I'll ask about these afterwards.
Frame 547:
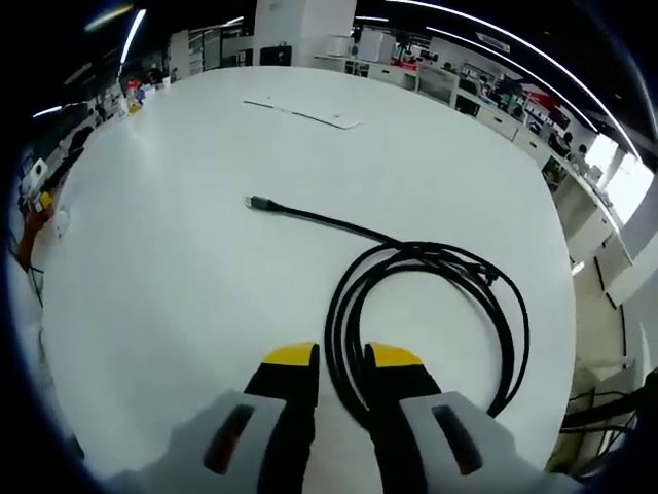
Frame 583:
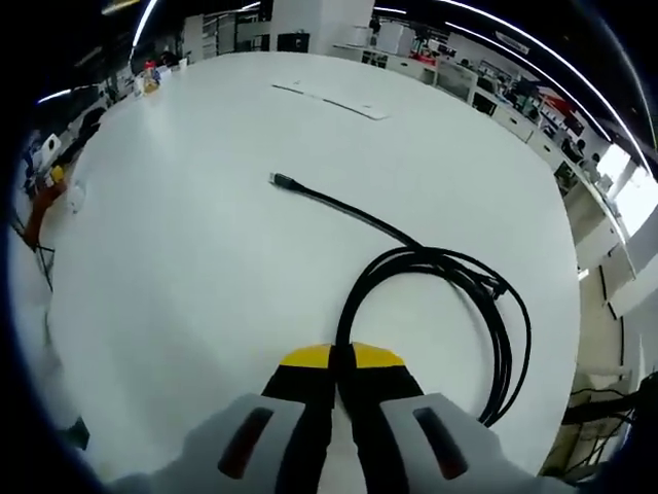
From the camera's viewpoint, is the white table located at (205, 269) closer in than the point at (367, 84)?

yes

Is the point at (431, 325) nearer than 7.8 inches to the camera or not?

yes

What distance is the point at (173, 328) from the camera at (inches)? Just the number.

4.5

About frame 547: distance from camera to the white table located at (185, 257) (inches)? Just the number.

5.9

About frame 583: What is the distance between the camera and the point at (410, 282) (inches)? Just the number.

6.3

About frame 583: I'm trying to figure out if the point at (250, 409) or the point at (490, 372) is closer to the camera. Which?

point at (250, 409)

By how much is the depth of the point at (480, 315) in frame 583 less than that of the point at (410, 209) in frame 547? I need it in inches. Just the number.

2.5

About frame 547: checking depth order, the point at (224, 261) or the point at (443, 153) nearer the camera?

point at (224, 261)

